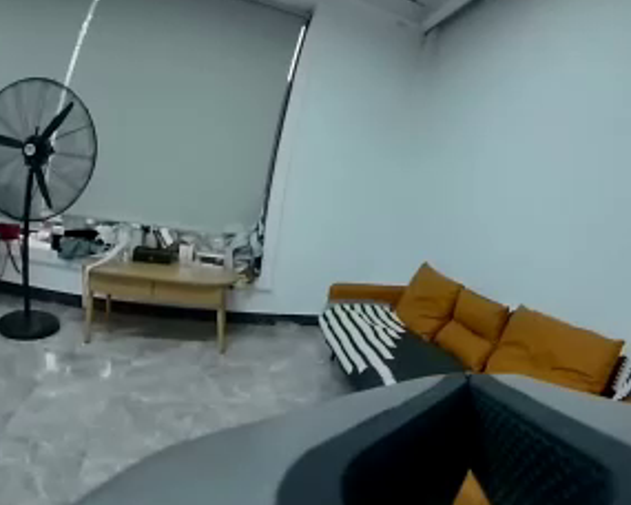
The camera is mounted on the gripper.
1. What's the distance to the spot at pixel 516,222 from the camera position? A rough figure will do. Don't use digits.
Five feet.
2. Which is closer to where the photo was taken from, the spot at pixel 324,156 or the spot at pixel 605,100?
The spot at pixel 605,100.
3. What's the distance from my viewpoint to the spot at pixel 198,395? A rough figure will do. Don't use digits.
Six feet.
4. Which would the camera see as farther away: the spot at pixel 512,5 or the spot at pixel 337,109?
The spot at pixel 337,109.
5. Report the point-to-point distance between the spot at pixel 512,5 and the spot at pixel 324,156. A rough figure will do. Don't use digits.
Six feet.
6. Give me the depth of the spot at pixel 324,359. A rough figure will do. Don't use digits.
Seven feet.
